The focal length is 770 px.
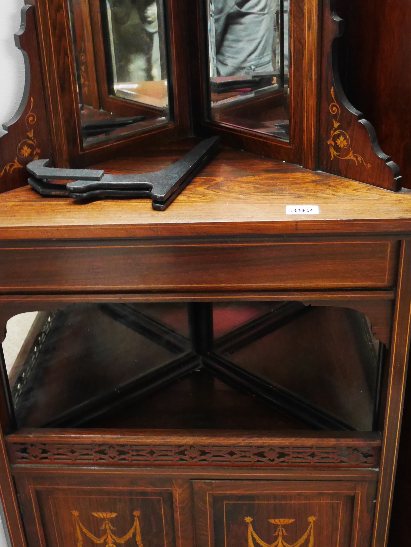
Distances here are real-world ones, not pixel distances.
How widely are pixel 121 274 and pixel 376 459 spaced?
547mm

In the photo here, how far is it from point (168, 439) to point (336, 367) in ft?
1.19

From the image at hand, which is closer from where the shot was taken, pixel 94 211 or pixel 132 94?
pixel 94 211

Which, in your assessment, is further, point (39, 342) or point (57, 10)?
point (39, 342)

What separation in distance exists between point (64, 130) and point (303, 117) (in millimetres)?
397

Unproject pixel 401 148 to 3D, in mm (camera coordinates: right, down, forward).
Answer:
(336, -214, 1330)

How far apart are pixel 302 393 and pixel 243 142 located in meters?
0.49

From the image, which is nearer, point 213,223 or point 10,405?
point 213,223

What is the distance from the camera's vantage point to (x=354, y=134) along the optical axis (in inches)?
48.2

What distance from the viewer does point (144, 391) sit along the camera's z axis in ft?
5.02

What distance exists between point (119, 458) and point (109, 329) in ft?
1.01

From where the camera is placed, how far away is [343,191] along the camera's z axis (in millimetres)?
1203

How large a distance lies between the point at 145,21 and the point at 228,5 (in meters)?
0.15

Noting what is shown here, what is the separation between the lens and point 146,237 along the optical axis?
3.65 ft

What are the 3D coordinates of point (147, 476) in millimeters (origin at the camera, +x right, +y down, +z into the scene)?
(-103, 362, 1356)

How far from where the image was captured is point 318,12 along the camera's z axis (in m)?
1.19

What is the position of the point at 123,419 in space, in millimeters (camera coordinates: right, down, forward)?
(-157, 280, 1458)

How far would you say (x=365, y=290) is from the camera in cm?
118

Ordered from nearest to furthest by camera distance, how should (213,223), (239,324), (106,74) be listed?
(213,223) < (106,74) < (239,324)

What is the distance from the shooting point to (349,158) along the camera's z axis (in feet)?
4.08

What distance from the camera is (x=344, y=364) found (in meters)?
1.46

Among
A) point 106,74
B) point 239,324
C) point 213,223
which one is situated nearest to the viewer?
point 213,223

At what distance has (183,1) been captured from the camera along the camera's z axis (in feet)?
4.52
